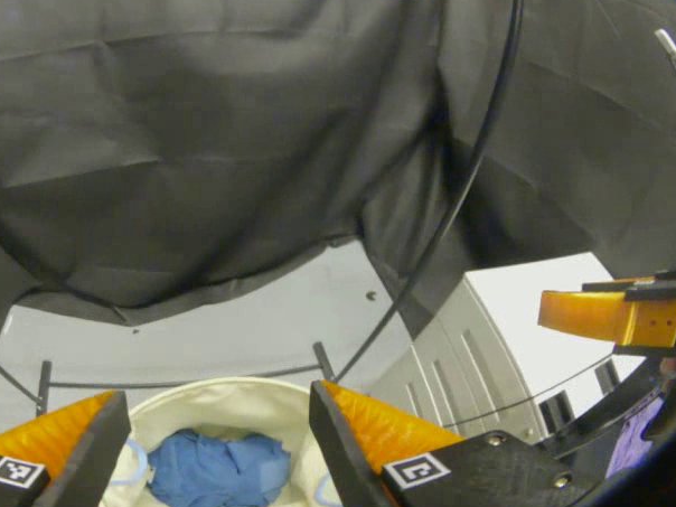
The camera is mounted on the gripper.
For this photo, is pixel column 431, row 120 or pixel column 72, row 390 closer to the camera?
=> pixel column 72, row 390
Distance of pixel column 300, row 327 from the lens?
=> 1.188 m
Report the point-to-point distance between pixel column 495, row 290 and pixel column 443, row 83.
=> 0.851 m
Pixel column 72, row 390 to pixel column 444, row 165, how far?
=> 1.535 m
